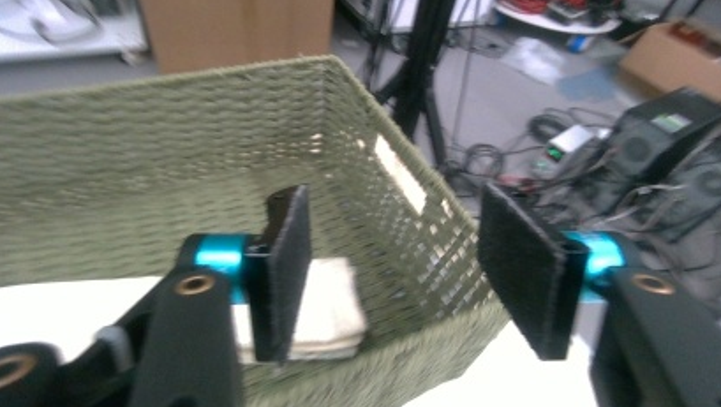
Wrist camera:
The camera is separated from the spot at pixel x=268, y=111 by 350 millimeters.
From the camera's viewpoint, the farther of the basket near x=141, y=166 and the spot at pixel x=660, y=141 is the spot at pixel x=660, y=141.
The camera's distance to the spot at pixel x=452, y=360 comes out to 235 millimeters.
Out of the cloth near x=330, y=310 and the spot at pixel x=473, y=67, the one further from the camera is the spot at pixel x=473, y=67.
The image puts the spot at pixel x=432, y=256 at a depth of 269 millimeters.
